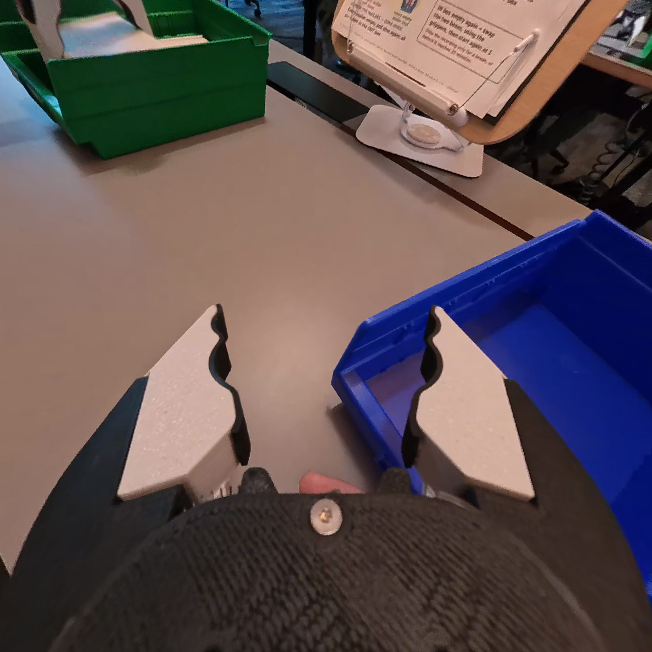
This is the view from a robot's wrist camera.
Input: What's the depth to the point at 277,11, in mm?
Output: approx. 3085 mm
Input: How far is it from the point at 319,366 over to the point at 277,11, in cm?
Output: approx. 459.8 cm
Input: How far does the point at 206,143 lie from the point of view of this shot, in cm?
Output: approx. 41.2 cm
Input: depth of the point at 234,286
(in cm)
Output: approx. 28.8 cm
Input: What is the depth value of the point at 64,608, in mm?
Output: approx. 42 mm
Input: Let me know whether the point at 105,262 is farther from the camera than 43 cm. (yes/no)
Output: no
